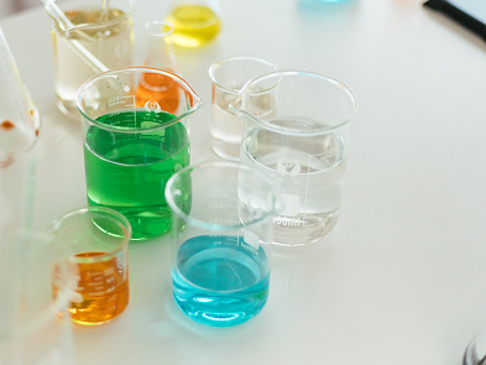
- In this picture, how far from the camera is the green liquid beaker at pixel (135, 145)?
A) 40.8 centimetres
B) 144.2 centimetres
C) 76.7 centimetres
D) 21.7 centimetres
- C)
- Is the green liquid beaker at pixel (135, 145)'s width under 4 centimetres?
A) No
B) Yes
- A)
